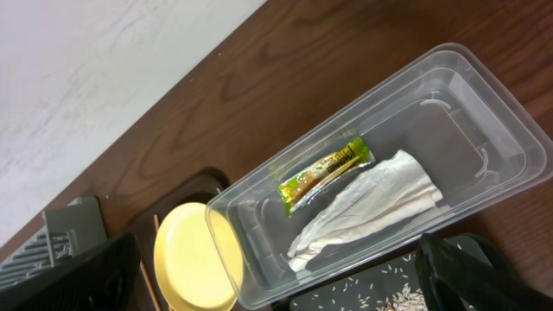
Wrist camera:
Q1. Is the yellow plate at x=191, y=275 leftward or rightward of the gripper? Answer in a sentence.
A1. The lateral correction needed for the yellow plate is to the left.

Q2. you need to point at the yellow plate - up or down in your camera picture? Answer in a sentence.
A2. In the gripper's camera frame, the direction toward the yellow plate is down.

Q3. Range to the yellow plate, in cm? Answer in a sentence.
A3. Measured from the camera, the yellow plate is 47.3cm away.

